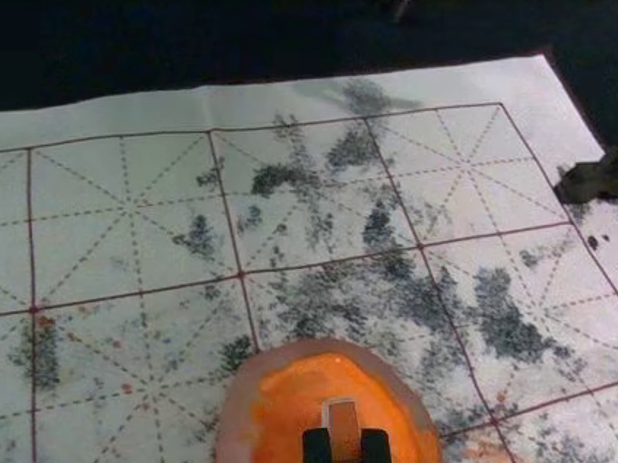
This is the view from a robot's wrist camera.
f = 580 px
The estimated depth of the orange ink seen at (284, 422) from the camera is 9.3 in.
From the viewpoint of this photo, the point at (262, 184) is 12.8 in away.
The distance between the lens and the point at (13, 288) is 10.7 in.
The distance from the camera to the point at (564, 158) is 14.3 in.
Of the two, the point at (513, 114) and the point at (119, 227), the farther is the point at (513, 114).
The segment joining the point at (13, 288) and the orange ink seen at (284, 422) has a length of 5.7 in.
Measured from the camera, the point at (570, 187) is 13.1 in away.
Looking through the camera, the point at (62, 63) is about 14.2 in away.
